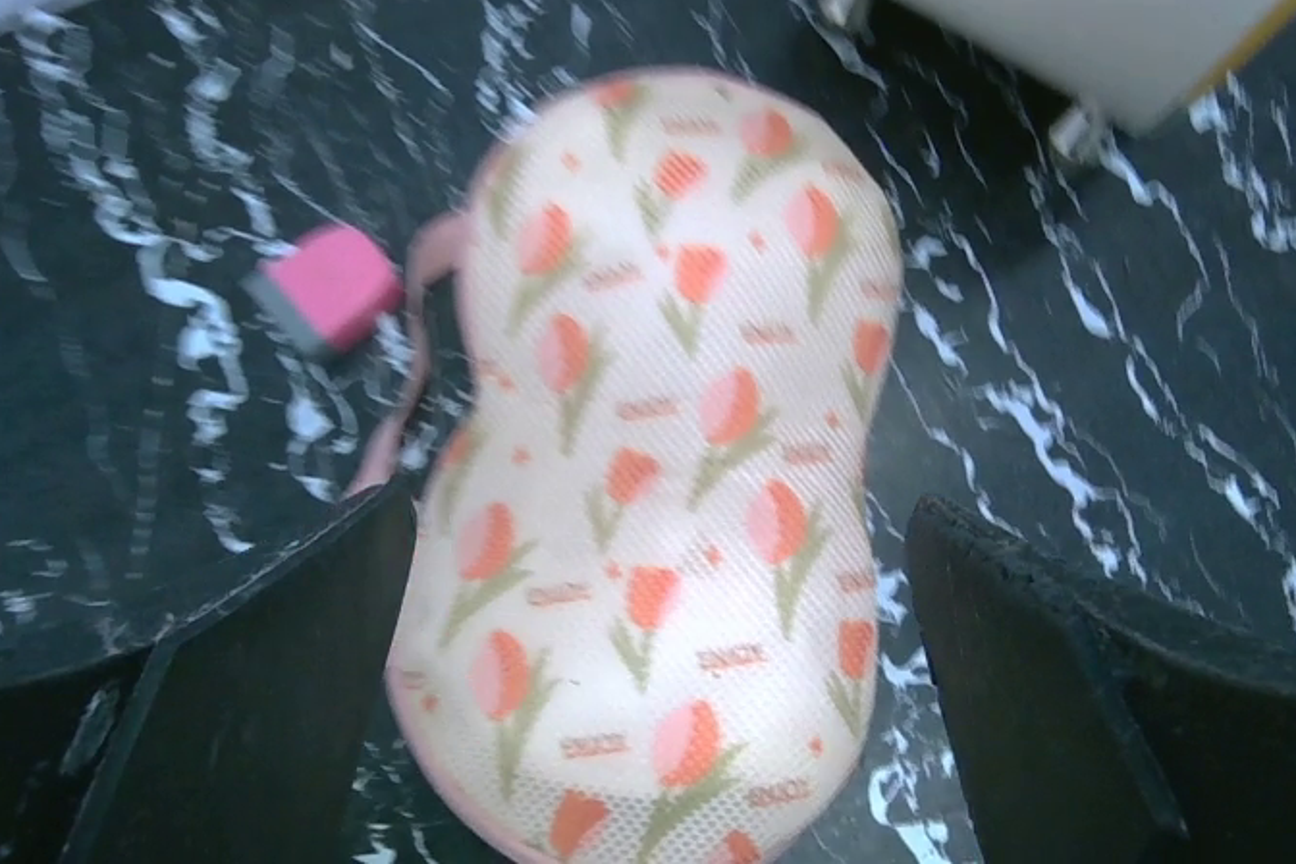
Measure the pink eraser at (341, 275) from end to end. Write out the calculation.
Physical size ≈ 5.2 cm
Opposite edges: (282, 329), (376, 245)
Apparent size = sqrt((376 - 282)^2 + (329 - 245)^2) = 126 px
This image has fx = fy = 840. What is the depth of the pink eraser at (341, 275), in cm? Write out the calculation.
Depth = focal length * physical size / apparent size = 840 * 5.2 / 126 = 34.7 cm
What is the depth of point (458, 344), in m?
0.365
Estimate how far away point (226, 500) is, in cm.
34.6
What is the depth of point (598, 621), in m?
0.293
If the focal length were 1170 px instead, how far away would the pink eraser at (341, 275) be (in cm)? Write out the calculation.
Depth = focal length * physical size / apparent size = 1170 * 5.2 / 126 = 48.3 cm
